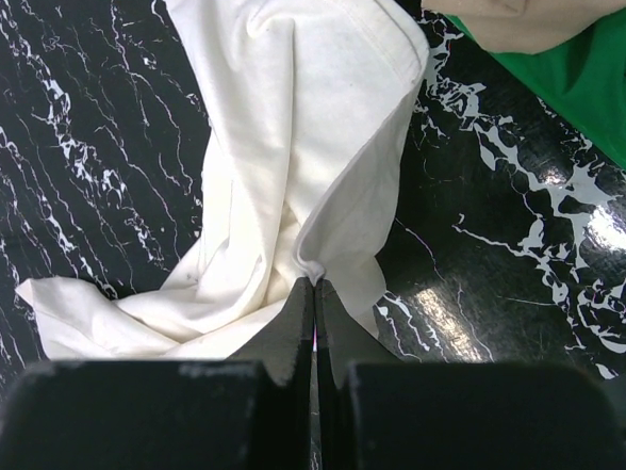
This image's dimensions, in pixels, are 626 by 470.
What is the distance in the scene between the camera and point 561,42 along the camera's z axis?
152 millimetres

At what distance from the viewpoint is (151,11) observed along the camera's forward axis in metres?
0.39

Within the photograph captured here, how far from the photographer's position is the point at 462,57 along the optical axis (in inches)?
9.79

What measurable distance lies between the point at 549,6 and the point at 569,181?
11.9 cm

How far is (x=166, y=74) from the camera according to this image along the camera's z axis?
15.22 inches

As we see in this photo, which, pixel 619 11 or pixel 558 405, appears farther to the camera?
pixel 619 11

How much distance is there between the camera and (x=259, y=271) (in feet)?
0.99

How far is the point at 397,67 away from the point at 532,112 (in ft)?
0.29

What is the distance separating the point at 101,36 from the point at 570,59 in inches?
17.41

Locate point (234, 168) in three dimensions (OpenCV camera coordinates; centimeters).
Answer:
(-5.4, -4.6, 29.1)

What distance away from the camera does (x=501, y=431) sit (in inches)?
1.20

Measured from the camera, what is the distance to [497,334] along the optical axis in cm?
25.9

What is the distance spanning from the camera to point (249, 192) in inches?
11.46

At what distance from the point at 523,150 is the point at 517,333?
110mm

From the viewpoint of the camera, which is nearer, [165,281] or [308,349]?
[308,349]

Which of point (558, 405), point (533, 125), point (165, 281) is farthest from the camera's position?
point (165, 281)

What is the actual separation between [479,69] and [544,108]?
44mm

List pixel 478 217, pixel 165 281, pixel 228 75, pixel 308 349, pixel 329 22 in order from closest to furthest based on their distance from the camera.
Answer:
1. pixel 308 349
2. pixel 478 217
3. pixel 329 22
4. pixel 228 75
5. pixel 165 281

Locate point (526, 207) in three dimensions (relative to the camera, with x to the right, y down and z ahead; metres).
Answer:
(0.125, -0.016, 0.241)

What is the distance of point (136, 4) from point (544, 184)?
391 millimetres

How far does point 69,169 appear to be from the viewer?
0.49 metres

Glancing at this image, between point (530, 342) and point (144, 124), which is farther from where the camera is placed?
point (144, 124)

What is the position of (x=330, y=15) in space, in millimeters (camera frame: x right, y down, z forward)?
(12, -152, 287)
